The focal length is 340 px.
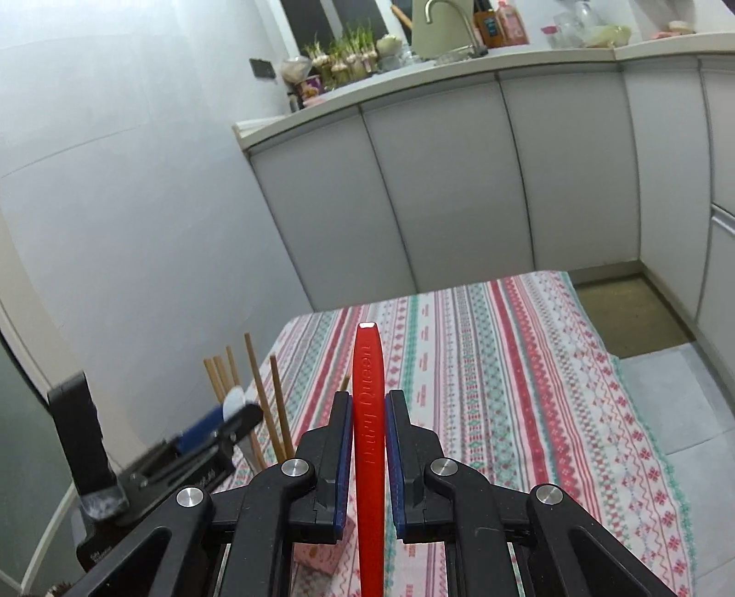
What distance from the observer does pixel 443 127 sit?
872 millimetres

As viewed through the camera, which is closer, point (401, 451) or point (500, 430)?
point (401, 451)

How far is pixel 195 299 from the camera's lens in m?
0.713

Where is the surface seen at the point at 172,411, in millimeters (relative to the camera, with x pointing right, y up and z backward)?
(-401, -211, -600)

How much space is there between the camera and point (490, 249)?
104.0 cm

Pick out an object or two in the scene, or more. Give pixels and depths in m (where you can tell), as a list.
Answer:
- white wall [115,230]: 0.516 m
- striped patterned cloth [506,391]: 0.417 m
- long red spoon [369,413]: 0.092 m
- chopsticks [267,413]

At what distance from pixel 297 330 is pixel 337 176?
51.7cm

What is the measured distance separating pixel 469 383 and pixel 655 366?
2.097 ft

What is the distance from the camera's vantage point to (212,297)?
766 mm

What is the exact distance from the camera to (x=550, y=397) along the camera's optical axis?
38.0 cm

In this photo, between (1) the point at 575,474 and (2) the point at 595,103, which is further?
(2) the point at 595,103

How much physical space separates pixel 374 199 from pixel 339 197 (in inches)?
4.17

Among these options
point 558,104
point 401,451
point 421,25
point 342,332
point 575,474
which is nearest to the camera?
point 401,451

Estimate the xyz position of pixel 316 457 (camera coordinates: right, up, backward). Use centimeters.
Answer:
(-1.2, -3.3, -7.2)

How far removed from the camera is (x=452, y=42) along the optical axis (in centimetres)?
103.6

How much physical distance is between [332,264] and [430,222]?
0.351 meters

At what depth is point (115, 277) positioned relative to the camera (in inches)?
20.27

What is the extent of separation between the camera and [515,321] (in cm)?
52.6
